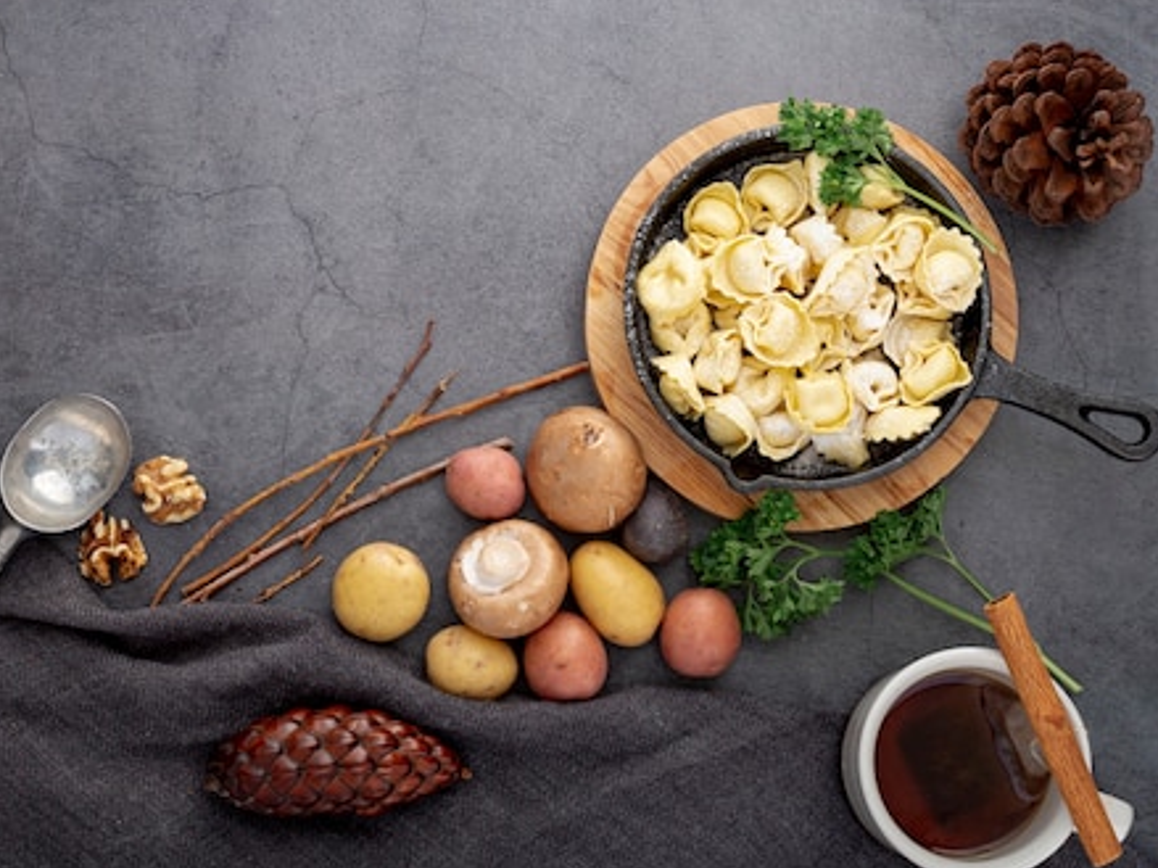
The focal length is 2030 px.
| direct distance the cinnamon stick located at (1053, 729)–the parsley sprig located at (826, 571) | 14.4 centimeters |
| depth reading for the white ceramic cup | 87.7 centimeters |
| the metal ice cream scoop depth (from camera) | 92.1 centimeters |
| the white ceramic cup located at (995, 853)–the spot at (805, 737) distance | 9.7 centimeters |
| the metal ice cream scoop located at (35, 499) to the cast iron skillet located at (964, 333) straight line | 42.3 centimeters |
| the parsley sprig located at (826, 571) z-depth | 94.8 centimeters |
